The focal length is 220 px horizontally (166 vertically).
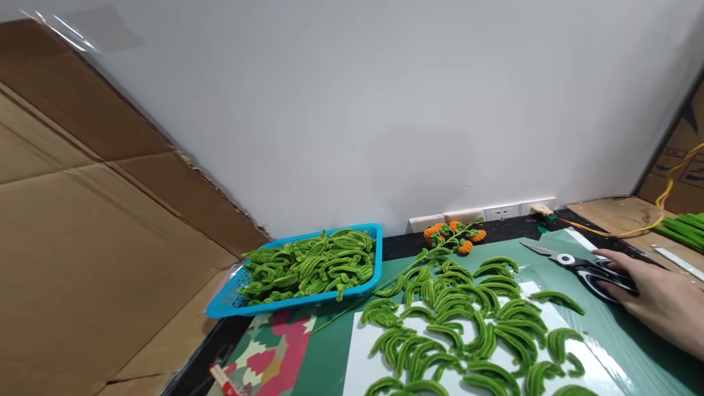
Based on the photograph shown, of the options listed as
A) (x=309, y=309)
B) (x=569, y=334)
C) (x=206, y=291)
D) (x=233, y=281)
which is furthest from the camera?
(x=206, y=291)

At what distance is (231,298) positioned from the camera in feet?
1.522

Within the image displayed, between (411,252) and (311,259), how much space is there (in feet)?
0.659

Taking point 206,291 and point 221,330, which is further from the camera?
point 206,291

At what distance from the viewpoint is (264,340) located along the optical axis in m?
0.397

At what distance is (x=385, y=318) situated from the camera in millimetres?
329

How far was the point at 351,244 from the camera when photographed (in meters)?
0.445

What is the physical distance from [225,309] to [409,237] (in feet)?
1.166

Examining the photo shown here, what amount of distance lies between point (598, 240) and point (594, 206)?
140 mm

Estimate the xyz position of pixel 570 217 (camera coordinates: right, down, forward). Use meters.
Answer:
(0.481, 0.059, 0.371)

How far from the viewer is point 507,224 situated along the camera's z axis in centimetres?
42.7

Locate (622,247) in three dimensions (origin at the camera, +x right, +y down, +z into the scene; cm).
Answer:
(47.0, 12.0, 26.7)

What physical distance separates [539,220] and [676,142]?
307 mm

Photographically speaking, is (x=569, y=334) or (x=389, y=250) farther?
(x=389, y=250)

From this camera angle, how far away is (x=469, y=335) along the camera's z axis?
0.866ft

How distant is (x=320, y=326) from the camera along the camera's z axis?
37.2 centimetres

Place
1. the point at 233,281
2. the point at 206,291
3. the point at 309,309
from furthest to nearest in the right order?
the point at 206,291
the point at 233,281
the point at 309,309

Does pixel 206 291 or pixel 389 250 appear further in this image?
pixel 206 291

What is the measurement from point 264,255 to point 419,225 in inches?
13.02

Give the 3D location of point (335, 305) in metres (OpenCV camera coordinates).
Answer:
(-0.025, 0.250, 0.408)

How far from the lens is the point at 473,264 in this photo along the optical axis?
35.8cm

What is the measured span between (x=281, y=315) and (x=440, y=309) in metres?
0.284

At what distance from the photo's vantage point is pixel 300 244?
18.07 inches
